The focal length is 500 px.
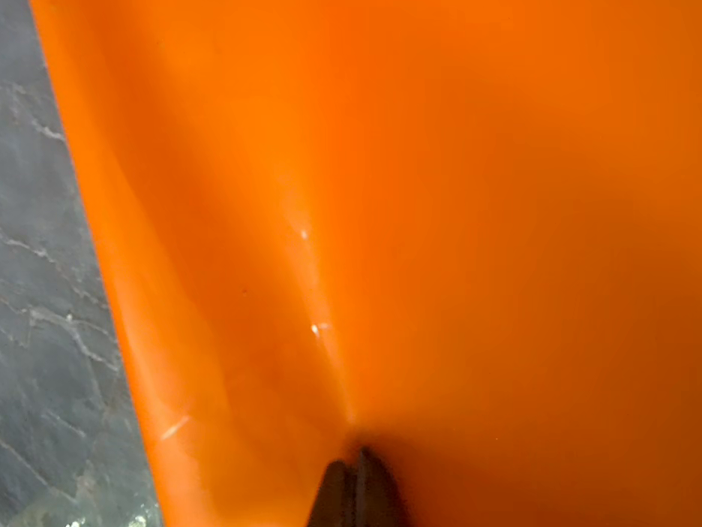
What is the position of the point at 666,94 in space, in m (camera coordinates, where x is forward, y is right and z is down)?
(0.053, 0.034, -0.017)

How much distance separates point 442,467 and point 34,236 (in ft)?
0.416

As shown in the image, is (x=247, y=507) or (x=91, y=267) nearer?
(x=247, y=507)

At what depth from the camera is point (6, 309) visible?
17.3cm

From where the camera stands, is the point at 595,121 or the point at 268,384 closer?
the point at 595,121

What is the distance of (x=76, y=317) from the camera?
0.147 m

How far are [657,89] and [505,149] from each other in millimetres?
18

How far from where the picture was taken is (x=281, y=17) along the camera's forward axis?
0.071 m

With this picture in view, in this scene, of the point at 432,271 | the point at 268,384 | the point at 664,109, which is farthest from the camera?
the point at 268,384

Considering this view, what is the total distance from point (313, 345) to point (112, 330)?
7.2 centimetres

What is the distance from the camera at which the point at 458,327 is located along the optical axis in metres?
0.078

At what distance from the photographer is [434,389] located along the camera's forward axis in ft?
0.276

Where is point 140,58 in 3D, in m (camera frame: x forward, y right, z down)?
(0.084, -0.036, -0.033)

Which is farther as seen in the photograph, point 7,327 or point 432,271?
point 7,327

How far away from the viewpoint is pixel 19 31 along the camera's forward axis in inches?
4.57

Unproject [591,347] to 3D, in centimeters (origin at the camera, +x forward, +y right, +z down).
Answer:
(6.9, 3.2, 1.0)

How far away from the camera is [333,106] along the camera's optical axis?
73 mm

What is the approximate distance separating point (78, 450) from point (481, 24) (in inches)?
7.02

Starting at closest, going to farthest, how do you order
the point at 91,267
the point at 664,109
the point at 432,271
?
the point at 664,109 → the point at 432,271 → the point at 91,267

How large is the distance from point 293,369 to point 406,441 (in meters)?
0.023

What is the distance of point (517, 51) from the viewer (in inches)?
2.30

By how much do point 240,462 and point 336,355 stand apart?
30 millimetres

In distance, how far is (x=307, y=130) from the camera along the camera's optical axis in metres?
0.077
